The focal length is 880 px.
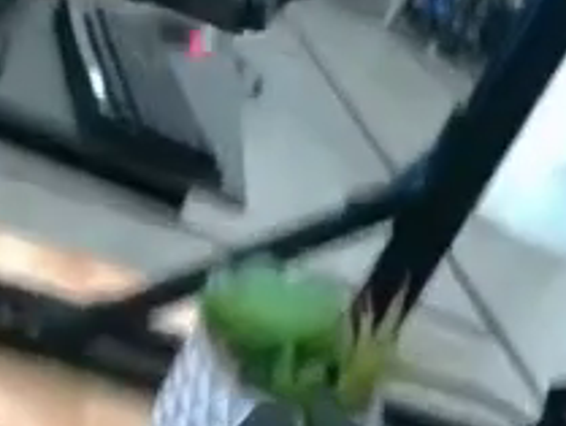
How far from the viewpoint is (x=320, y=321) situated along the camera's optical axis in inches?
20.86

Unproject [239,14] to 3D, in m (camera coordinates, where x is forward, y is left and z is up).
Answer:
(0.246, 0.012, 0.054)

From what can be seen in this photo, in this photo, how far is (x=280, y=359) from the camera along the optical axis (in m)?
0.503

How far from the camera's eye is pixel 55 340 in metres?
0.623

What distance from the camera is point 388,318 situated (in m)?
0.545

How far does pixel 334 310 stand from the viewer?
54.5 cm

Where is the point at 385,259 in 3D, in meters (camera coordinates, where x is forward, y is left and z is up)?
(0.557, -0.063, -0.030)

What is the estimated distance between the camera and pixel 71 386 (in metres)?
0.603

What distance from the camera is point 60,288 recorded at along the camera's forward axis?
2.262ft

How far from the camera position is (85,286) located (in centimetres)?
70.9

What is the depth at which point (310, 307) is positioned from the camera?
540 millimetres

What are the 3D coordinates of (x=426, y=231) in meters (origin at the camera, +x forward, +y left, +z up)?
(0.548, -0.087, -0.013)
